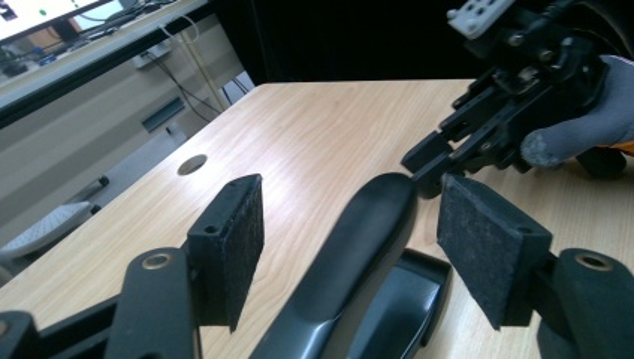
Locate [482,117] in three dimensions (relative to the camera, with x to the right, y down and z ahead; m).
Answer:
(0.129, -0.049, 0.254)

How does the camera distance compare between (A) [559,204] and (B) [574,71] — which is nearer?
(B) [574,71]

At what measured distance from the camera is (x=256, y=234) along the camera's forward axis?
0.323 feet

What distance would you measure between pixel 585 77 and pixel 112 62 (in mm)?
1210

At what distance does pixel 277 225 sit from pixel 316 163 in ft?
0.32

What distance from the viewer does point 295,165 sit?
408 millimetres

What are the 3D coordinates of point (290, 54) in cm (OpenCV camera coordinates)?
(-12.1, -55.9, 145.3)

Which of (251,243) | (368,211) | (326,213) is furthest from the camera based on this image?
(326,213)

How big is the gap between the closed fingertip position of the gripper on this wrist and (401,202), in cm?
6.3

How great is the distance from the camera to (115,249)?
15.72 inches

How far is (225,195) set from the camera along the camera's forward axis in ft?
0.29

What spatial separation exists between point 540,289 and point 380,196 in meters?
0.11

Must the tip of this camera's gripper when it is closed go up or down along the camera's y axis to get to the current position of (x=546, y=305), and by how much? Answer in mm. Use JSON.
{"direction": "down", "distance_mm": 17}

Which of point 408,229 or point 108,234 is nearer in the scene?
point 408,229

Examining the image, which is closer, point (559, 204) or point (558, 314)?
point (558, 314)

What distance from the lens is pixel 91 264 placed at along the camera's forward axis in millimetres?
391

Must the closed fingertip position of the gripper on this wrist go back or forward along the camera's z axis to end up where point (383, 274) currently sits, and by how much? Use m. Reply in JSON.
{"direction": "forward", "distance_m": 0.046}

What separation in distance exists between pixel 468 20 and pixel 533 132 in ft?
0.27

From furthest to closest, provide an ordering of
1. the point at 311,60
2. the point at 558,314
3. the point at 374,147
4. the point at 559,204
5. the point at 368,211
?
the point at 311,60 > the point at 374,147 > the point at 559,204 > the point at 368,211 > the point at 558,314

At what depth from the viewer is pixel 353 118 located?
1.459ft

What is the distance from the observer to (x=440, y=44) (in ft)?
3.90

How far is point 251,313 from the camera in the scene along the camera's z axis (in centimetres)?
26.7

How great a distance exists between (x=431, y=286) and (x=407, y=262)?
25 mm

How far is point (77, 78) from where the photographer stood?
3.199 feet

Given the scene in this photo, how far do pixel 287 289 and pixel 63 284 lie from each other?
0.970ft

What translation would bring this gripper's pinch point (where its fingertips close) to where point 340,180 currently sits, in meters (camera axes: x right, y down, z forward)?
(0.015, -0.006, 0.245)

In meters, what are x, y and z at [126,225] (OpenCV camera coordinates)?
(-0.257, 0.062, 0.433)
